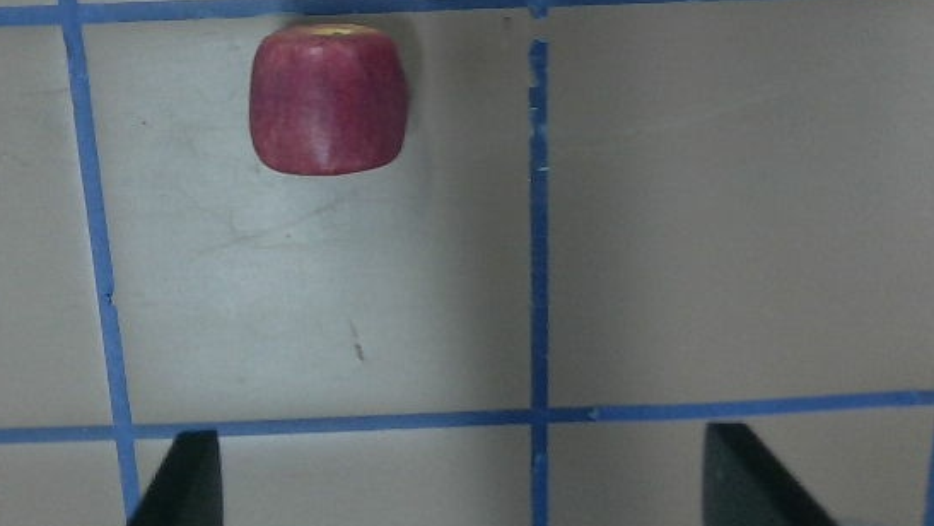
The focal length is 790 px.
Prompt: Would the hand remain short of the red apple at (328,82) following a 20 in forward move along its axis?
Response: no

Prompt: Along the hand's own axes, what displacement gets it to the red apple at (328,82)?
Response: left by 1.7 in; up by 2.7 in; forward by 7.8 in

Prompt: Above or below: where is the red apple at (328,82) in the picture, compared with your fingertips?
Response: above

